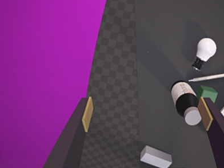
> The spot at pixel [154, 107] to the cube @ [206, 92], how far? A rough figure will do. Tell me briefly.
Roughly 14 cm in a straight line.
> Guess how far the pen @ [212, 76] is from the lens. A rough figure will do. Tell me briefly.
36 cm or so.
> Distance of the bulb @ [204, 52] from the lens? A rough figure will do. Answer in a sentence.
The depth is 32 cm.
> Is the cube @ [206, 92] in front of the block @ [156, 158], as seen from the camera?
yes
> How far off is the bottle @ [186, 102] from whoever took this picture? A rough figure will do. Tell me briefly.
Depth: 29 cm.
> The spot at pixel [177, 154] and the spot at pixel [29, 2]: which is further from the camera? Tell me briefly.
The spot at pixel [29, 2], I'd say.
> What depth does the camera see the spot at pixel [67, 50] at? A rough figure will do. Tell me briefly.
Maybe 140 cm.
